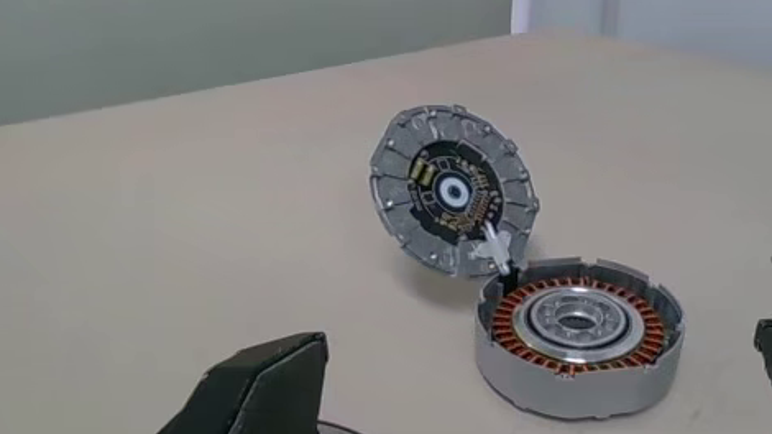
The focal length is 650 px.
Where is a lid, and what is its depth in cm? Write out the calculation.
Position in the image: (457, 203)
Endpoints: (375, 151), (529, 228)
Span in pixels = sqrt((529 - 375)^2 + (228 - 151)^2) = 172 px
Physical span ≈ 7.9 cm
Distance from the camera = focal length * physical span / span in pixels = 650 * 7.9 / 172 = 29.9 cm
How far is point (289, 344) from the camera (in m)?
0.09
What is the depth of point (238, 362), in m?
0.08
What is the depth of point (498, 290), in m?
0.28
